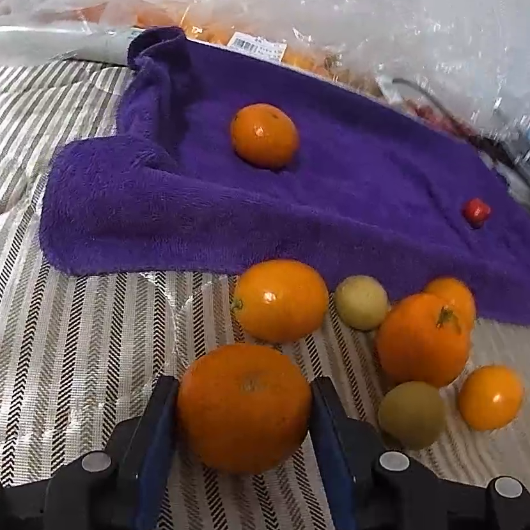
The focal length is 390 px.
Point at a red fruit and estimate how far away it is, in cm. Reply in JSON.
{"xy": [475, 211], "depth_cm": 27.7}
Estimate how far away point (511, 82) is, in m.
0.462
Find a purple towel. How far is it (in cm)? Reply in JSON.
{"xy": [372, 194], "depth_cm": 25.4}
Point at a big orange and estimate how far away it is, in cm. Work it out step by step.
Position in the image: (244, 398)
Opposite edges: (178, 398), (308, 418)
Size in pixels = sqrt((308 - 178)^2 + (418 - 398)^2) = 132 px
Physical size: about 3.7 cm
Depth = focal length * physical size / size in pixels = 390 * 3.7 / 132 = 10.9 cm
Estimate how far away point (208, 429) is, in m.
0.102
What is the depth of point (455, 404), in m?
0.164
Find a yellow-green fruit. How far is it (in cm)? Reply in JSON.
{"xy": [411, 413], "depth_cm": 12.9}
